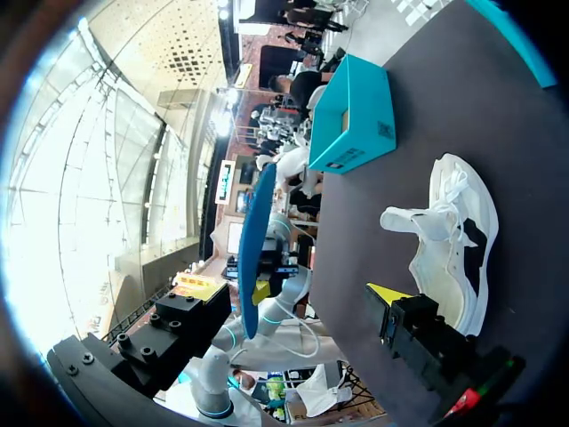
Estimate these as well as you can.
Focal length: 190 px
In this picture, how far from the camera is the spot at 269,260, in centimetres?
33 cm from the camera.
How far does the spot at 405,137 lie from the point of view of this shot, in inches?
I'd say 14 in.
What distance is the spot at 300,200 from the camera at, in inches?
It's about 111 in away.
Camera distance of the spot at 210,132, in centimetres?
I'd say 588 cm.
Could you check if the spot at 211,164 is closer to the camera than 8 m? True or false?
True.
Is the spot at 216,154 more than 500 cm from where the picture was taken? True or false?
True.
